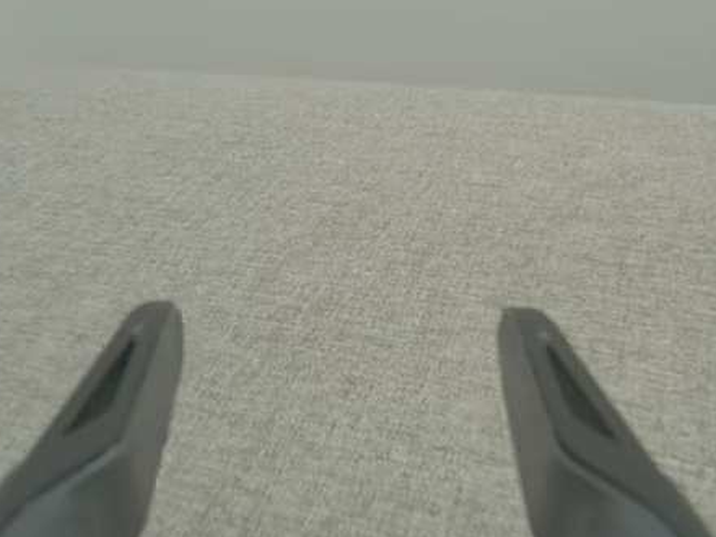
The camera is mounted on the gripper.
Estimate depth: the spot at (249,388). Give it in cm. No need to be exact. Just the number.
17
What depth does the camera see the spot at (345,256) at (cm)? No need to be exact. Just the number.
21
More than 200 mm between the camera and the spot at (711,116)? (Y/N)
Y
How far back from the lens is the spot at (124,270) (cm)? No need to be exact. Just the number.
21
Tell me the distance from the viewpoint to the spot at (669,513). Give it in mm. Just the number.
77
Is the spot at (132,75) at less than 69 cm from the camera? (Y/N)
Y
